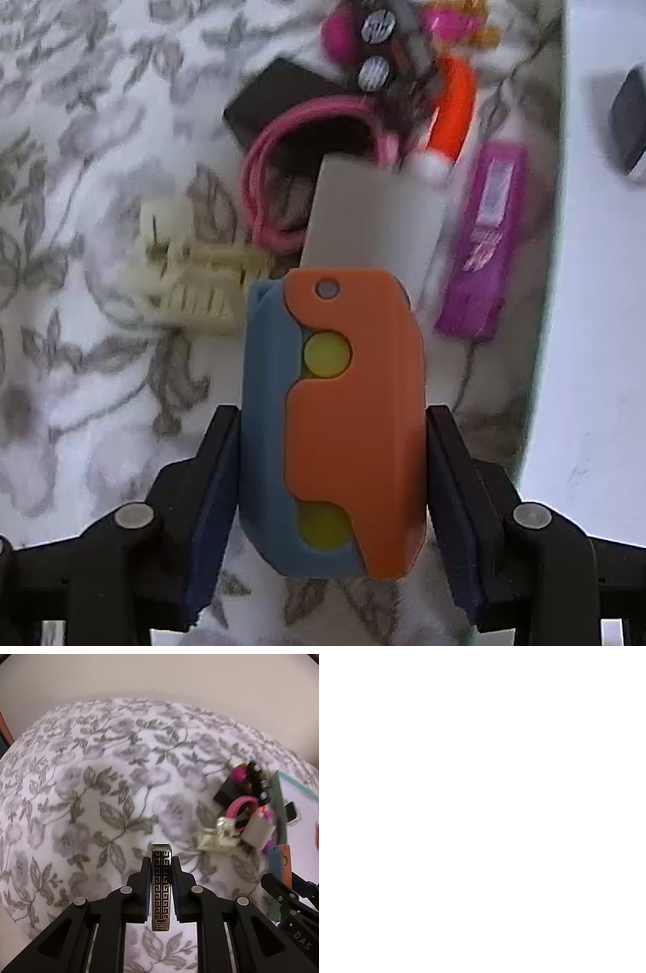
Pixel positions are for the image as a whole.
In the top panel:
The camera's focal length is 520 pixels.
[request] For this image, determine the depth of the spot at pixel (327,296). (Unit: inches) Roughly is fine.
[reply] 5 inches.
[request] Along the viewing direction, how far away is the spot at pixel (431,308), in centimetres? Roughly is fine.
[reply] 18 centimetres.
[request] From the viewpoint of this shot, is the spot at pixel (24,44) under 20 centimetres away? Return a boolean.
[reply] False
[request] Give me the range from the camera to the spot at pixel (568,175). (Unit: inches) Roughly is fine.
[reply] 7 inches.
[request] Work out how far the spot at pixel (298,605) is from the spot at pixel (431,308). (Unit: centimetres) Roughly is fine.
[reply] 12 centimetres.
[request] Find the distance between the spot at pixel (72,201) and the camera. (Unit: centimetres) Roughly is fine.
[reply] 25 centimetres.
